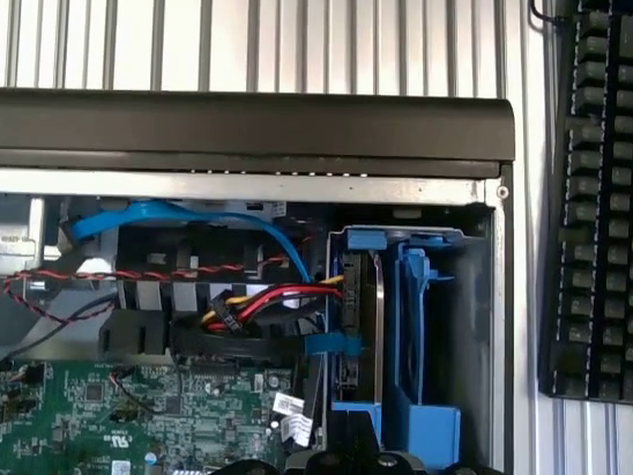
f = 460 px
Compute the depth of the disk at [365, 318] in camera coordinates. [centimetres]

Estimated at 20 centimetres.

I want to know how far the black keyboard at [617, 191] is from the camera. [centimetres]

Around 33 centimetres.

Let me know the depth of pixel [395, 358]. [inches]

About 9 inches.

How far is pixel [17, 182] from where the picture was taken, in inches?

Its depth is about 7 inches.

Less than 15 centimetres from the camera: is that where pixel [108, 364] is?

No

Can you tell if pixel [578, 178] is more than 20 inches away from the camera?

No

